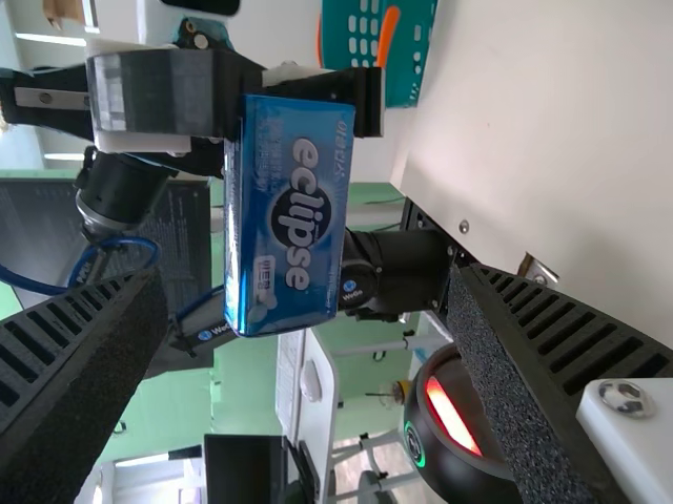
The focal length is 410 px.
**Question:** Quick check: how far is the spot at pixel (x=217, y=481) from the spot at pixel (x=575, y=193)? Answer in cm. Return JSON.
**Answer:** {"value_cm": 139.0}

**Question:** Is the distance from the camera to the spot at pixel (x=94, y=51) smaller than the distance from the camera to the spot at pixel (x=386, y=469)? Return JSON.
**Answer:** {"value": true}

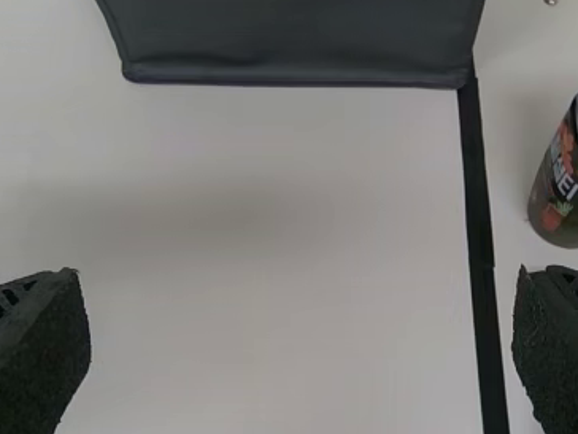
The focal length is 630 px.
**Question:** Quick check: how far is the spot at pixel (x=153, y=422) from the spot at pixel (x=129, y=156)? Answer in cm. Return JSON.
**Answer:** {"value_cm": 21.7}

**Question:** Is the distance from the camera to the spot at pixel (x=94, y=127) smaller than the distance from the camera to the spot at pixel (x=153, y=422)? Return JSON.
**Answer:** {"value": false}

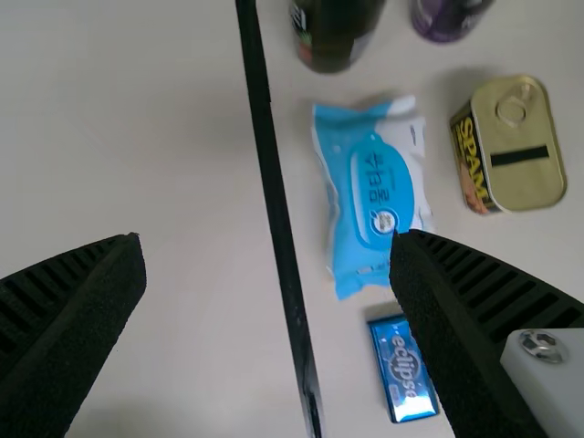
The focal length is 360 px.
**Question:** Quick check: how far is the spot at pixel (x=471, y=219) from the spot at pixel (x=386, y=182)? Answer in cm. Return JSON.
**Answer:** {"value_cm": 10.7}

